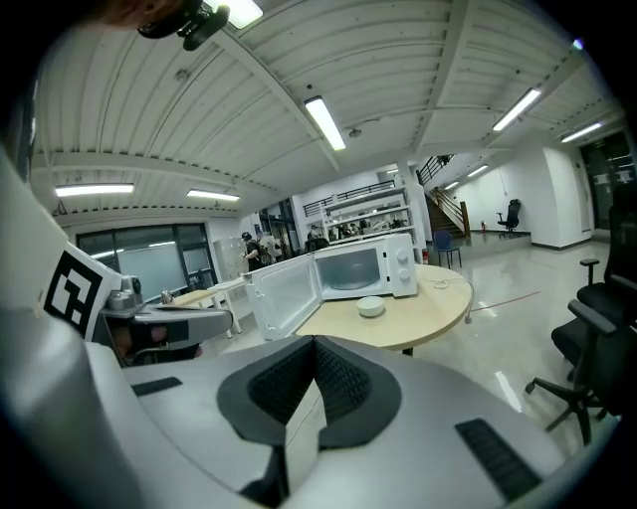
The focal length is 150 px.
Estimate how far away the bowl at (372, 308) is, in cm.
52.5
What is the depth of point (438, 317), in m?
0.381
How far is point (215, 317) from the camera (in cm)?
14.1
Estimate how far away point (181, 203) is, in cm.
288.5
